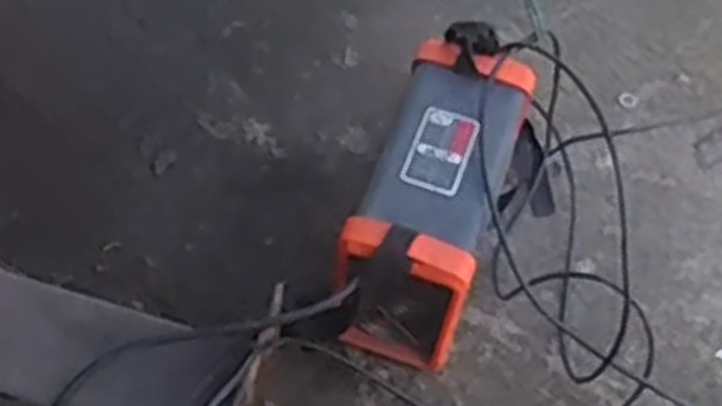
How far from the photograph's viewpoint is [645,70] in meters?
1.11

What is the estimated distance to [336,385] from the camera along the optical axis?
35.20 inches

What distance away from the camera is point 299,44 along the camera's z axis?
1119 mm

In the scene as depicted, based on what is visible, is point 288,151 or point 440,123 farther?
point 288,151

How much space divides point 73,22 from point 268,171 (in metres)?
0.28

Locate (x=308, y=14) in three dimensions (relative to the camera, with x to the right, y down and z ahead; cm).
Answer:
(-5.7, -20.1, 114.1)

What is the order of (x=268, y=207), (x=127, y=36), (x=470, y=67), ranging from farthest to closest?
(x=127, y=36) > (x=268, y=207) > (x=470, y=67)

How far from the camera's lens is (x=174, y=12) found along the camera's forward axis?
1.13 m

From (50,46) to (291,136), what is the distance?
272 mm

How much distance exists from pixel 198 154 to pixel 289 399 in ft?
0.89

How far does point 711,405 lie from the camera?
35.63 inches

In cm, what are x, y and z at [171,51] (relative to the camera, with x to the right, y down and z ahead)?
(-19.5, -15.5, 109.4)

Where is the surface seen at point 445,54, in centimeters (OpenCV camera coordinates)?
(7.0, -12.4, 89.5)

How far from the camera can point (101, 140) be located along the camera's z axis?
102.8cm

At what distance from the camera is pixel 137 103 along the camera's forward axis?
3.452ft

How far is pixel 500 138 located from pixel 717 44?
1.241 feet

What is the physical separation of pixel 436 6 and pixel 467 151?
336mm

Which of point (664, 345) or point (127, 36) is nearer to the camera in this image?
point (664, 345)

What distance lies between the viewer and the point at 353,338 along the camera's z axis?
904 millimetres

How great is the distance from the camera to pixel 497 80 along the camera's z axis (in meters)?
0.89

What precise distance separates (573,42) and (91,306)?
23.44 inches

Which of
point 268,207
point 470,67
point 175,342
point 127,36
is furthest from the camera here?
point 127,36

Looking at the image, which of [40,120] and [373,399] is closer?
[373,399]
